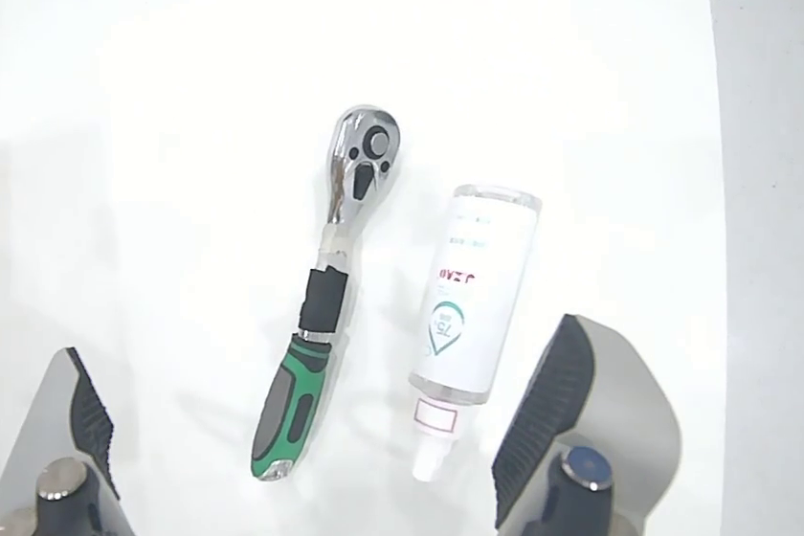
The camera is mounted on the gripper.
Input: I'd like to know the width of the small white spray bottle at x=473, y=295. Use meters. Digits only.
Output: 0.039
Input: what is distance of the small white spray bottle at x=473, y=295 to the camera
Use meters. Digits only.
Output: 0.205
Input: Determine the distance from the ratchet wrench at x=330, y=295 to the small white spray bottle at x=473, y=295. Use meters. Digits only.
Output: 0.071
